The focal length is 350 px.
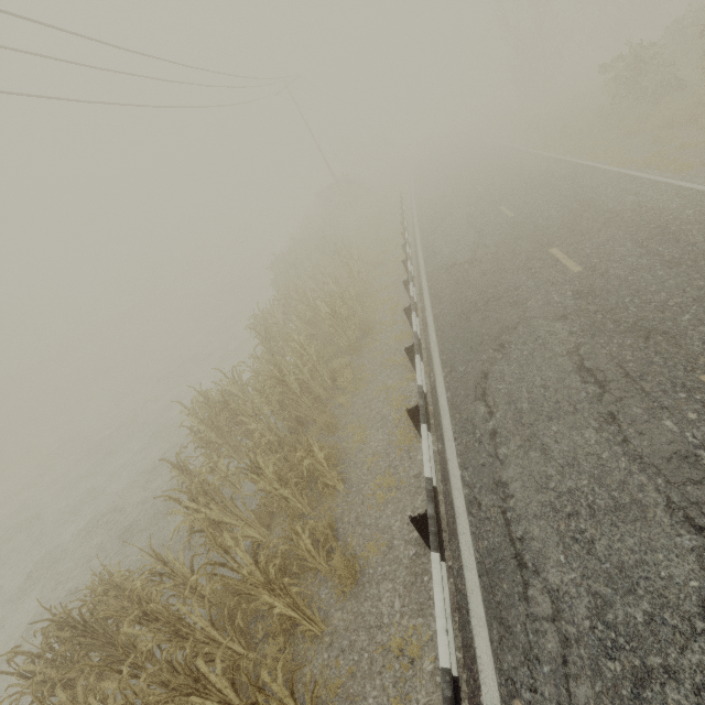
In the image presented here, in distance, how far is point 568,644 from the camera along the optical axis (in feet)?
11.2

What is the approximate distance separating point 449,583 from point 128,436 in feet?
51.0

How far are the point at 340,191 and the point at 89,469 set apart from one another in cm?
3029

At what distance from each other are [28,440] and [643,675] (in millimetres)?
34335

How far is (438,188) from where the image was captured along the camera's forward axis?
77.7 feet

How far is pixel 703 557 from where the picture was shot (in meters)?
3.41

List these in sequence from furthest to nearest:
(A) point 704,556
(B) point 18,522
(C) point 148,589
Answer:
(B) point 18,522 > (C) point 148,589 > (A) point 704,556

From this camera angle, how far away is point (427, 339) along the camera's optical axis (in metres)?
9.26

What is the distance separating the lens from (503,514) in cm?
469

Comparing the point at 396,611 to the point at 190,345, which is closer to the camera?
the point at 396,611

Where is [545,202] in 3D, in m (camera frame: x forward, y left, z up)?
(12.70, -6.96, 5.42)

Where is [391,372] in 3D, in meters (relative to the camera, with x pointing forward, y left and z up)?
(9.05, -1.00, -0.52)

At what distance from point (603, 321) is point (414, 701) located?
257 inches

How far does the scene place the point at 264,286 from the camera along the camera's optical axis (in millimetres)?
28031

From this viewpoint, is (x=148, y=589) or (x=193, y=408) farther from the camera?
(x=193, y=408)

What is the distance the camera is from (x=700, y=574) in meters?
3.33

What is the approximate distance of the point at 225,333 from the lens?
22188mm

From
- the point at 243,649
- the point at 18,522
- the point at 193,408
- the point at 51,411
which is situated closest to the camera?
the point at 243,649

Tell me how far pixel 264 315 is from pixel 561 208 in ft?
35.3

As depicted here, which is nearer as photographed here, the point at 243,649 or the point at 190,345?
the point at 243,649

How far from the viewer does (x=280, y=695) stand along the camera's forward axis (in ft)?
11.7
